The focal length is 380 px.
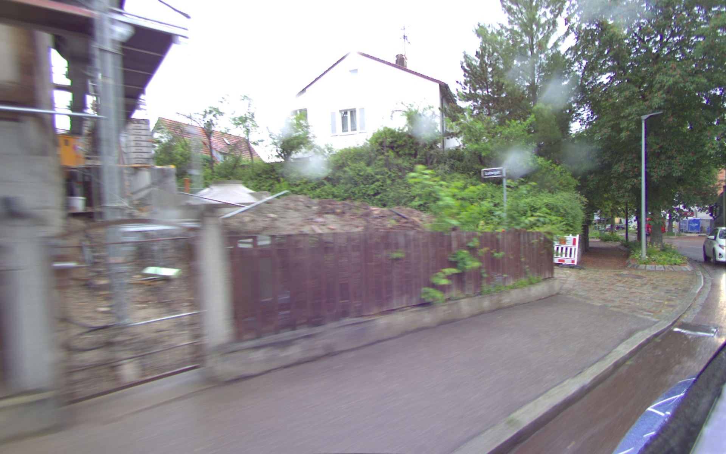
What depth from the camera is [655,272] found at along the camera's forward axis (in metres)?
11.7

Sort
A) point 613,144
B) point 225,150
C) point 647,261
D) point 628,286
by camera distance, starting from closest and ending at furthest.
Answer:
point 628,286 < point 647,261 < point 613,144 < point 225,150

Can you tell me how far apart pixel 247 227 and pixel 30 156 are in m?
3.16

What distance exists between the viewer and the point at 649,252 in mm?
14208

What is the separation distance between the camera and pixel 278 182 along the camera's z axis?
1874 cm

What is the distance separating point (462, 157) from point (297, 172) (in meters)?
7.90

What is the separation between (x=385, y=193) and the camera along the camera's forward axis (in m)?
16.0

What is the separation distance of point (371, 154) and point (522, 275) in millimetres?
11588

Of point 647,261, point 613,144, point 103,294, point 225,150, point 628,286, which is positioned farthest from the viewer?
point 225,150

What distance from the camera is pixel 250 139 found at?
18324 mm

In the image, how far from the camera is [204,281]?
238 inches

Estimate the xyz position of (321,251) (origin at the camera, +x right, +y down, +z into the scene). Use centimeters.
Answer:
(-36, 27, 376)

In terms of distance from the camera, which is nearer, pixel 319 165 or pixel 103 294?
pixel 103 294

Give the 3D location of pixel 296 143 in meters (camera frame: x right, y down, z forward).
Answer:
(-3.22, -4.01, 19.67)

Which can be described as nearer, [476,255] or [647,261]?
[476,255]

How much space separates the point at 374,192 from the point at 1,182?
12.9 m

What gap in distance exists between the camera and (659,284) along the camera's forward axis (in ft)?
30.0

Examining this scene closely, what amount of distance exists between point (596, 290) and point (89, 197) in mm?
13166

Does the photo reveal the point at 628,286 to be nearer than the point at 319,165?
Yes

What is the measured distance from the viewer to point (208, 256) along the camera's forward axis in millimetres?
3078

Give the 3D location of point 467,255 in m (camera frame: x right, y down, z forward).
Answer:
(1.52, 0.44, 5.20)

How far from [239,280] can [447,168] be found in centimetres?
1177

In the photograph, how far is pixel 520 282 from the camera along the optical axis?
6.59 metres
